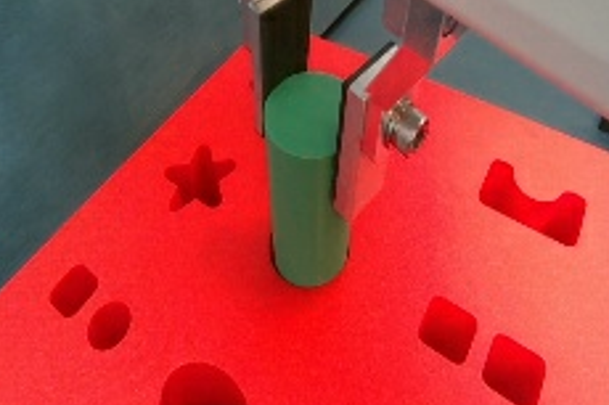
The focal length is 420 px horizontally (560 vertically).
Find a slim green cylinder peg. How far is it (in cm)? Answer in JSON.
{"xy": [303, 115], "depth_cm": 13.8}
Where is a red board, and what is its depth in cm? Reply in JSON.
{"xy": [456, 398], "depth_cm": 14.5}
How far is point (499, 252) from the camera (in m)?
0.173
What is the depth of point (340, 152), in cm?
12.7
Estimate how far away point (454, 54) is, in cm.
33.6
